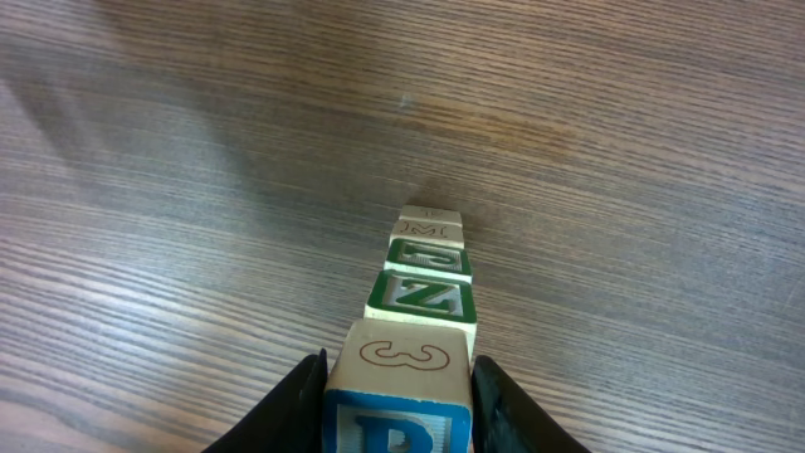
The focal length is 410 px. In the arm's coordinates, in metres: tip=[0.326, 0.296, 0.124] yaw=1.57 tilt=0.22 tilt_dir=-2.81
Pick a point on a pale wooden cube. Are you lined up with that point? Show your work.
Pale wooden cube: at (398, 391)
Spot straight below the gripper: (397, 375)
Gap right in the picture ≈ 0.001 m
Gap up in the picture ≈ 0.005 m (measured parallel to the ground, though from here the point appears below the landing spot)
Picture right, in the arm's axes = (cos(yaw), sin(yaw)) = (cos(1.57), sin(1.57)) = (0.001, 1.000)
Picture up, in the arm's axes = (-sin(yaw), cos(yaw)) = (-1.000, 0.001)
Move = gap right × picture right + gap up × picture up = 0.001 × (0.001, 1.000) + 0.005 × (-1.000, 0.001) = (-0.005, 0.001) m
Goal = tip + move = (0.326, 0.296) + (-0.005, 0.001) = (0.321, 0.297) m
Distance to move = √((-0.005)² + 0.001²) = 0.005 m
Lined up (within 0.02 m)? 0.005 < 0.02, so yes
